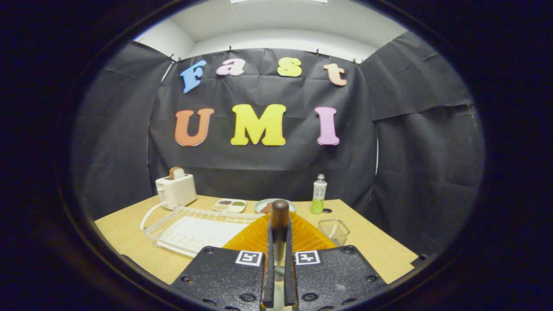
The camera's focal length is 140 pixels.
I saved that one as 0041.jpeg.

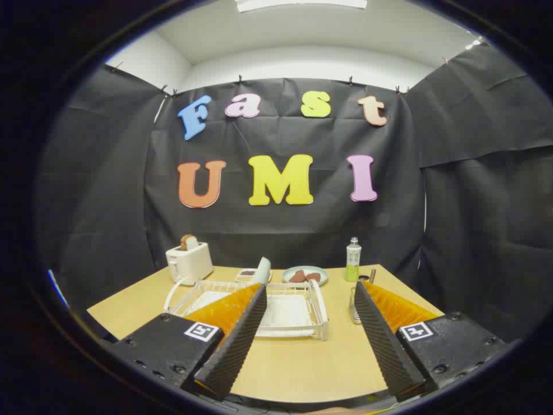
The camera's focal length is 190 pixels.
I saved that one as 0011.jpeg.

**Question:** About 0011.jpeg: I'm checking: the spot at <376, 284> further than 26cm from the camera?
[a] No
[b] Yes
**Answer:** [b] Yes

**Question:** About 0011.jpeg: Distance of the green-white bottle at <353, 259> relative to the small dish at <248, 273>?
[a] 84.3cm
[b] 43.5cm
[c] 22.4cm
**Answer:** [b] 43.5cm

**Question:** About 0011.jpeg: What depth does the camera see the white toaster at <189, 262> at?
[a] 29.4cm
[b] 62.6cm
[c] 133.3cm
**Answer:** [b] 62.6cm

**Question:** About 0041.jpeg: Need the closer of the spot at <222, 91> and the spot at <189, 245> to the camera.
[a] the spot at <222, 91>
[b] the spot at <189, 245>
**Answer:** [b] the spot at <189, 245>

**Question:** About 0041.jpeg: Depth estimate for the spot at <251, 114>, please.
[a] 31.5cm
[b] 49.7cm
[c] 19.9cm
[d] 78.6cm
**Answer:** [d] 78.6cm

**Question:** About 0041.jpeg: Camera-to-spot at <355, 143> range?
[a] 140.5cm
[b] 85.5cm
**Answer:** [b] 85.5cm

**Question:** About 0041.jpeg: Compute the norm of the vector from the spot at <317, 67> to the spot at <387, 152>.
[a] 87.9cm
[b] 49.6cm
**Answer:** [a] 87.9cm

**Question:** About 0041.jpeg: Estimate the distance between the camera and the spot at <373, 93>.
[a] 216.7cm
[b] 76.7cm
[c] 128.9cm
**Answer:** [b] 76.7cm

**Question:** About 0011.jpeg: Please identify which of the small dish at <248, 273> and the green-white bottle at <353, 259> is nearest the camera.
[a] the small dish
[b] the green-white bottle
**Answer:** [b] the green-white bottle

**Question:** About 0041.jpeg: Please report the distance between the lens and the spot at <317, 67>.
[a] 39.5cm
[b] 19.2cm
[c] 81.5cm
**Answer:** [c] 81.5cm

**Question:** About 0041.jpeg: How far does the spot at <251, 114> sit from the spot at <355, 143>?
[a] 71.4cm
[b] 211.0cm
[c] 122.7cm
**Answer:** [a] 71.4cm

